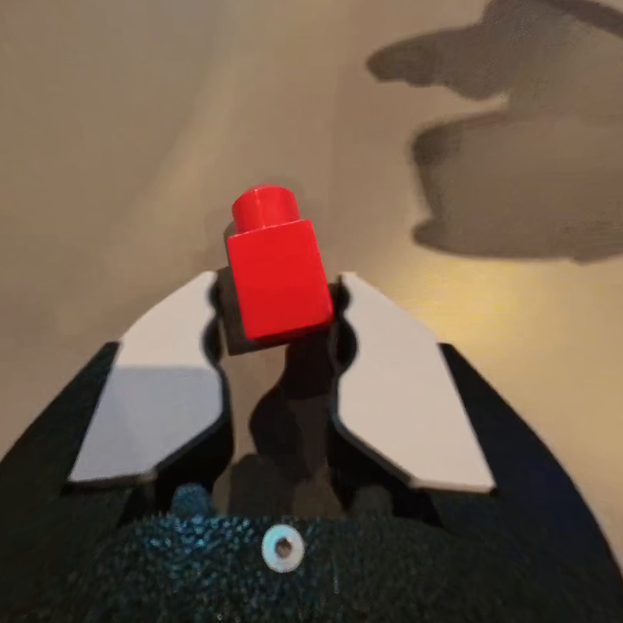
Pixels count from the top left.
camera to the surface at (122, 9) distance pls
Give it in meters. Number only. 0.174
Please compare the surface at (553, 413) and the surface at (465, 51) and say which is nearer to the camera. surface at (553, 413)
I want to know how far the surface at (461, 221) is from the camera. Give it in meters. Number only. 0.159
Checking: how far is the surface at (460, 306) from my camera right now in meters? Number only. 0.154
The surface at (122, 9) to the surface at (235, 339), how far in meters? Number only. 0.185
How far is the surface at (460, 306) from the surface at (553, 413) in meters? Number only. 0.052
